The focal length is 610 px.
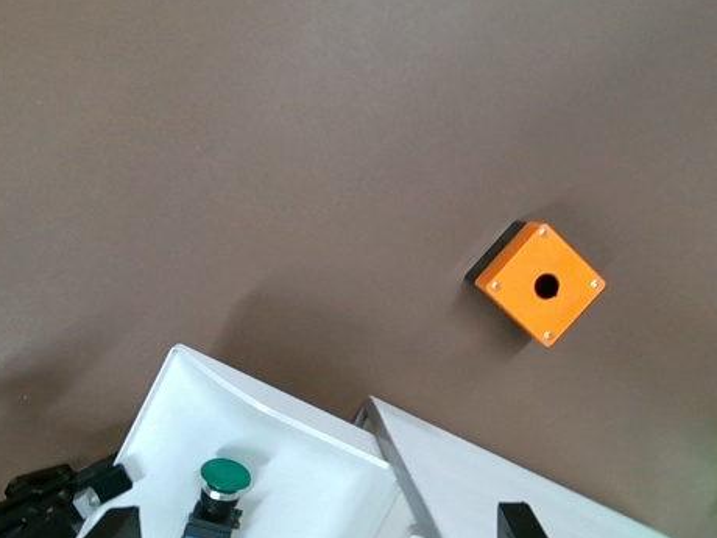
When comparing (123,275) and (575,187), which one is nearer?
(123,275)

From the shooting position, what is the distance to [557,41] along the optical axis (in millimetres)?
527

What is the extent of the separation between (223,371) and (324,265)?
143 millimetres

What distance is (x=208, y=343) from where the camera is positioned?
0.528 metres

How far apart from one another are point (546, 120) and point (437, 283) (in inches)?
6.76

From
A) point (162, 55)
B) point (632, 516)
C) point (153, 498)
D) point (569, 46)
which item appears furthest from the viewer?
point (632, 516)

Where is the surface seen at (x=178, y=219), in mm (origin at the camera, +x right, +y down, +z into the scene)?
(-152, -42, 511)

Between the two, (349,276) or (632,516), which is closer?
(349,276)

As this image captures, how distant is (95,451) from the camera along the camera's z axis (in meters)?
0.529

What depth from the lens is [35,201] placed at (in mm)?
496

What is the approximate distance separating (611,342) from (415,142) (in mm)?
267

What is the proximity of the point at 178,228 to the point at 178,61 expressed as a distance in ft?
0.443

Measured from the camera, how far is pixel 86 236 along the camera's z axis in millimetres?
504

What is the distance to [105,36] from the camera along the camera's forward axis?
0.486 metres

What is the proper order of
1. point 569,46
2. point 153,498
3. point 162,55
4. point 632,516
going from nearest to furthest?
1. point 153,498
2. point 162,55
3. point 569,46
4. point 632,516

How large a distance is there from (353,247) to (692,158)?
0.324 meters

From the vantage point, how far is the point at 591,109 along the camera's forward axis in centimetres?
53.9

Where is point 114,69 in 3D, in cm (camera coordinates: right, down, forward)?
(-19.6, -16.0, 49.0)

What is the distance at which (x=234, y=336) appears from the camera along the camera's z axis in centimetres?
53.0

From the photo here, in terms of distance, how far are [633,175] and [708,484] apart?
0.330 m

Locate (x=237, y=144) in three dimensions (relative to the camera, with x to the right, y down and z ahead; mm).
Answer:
(-101, -104, 508)

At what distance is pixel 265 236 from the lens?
521 millimetres

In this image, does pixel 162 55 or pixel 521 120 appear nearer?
pixel 162 55
